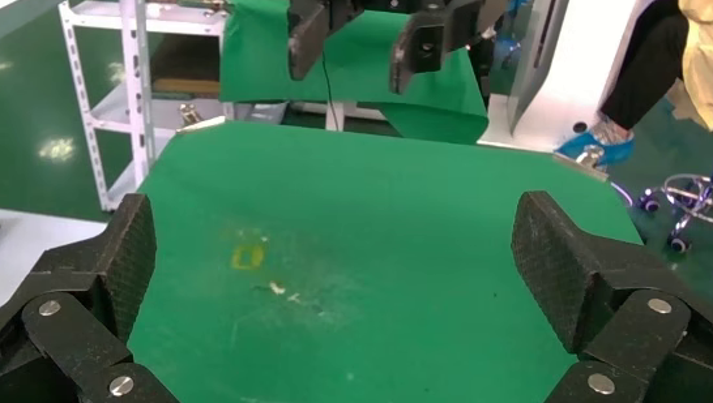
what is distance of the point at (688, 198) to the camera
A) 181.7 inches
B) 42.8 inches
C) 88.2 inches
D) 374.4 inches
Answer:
C) 88.2 inches
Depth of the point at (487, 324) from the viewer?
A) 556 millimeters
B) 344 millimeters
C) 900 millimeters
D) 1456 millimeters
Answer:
A) 556 millimeters
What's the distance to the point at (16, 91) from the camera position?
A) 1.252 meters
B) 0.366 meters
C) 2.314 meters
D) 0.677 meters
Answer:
C) 2.314 meters
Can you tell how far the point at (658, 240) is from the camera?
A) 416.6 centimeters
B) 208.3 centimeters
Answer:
B) 208.3 centimeters
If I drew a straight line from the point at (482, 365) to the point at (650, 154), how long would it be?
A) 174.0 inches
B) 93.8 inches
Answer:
B) 93.8 inches
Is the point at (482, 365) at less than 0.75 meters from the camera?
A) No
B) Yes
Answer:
B) Yes
